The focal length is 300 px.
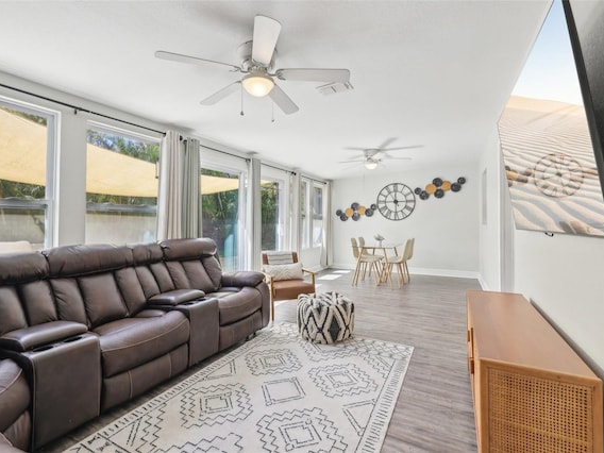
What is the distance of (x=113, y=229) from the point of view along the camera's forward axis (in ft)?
11.2

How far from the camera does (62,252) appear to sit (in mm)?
2410

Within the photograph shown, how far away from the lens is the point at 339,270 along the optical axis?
769 centimetres

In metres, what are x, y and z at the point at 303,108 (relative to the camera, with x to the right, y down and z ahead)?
(0.02, -1.27, 3.22)

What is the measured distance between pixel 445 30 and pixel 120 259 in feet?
10.3

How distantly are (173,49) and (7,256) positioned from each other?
185 cm

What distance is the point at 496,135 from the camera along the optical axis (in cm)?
387

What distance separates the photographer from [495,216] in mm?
4006

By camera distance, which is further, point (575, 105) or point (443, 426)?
point (443, 426)

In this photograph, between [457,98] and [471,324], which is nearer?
[471,324]

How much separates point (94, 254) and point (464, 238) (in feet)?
22.2

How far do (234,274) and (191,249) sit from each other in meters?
0.58

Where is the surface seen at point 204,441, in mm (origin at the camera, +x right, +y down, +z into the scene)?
(-553, 1227, 1705)

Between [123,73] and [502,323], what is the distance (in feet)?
10.9

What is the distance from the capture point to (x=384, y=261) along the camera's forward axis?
241 inches

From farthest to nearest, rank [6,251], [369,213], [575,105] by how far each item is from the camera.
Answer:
[369,213] → [6,251] → [575,105]

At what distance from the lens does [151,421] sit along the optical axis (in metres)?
1.89

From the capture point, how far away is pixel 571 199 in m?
1.23

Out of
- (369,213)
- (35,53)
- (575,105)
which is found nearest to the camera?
(575,105)

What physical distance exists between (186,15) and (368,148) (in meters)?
3.63

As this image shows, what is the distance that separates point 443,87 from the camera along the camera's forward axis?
8.77 ft

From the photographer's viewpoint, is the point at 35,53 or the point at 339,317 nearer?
the point at 35,53

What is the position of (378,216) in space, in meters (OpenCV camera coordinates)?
(1.96, -0.26, 7.67)
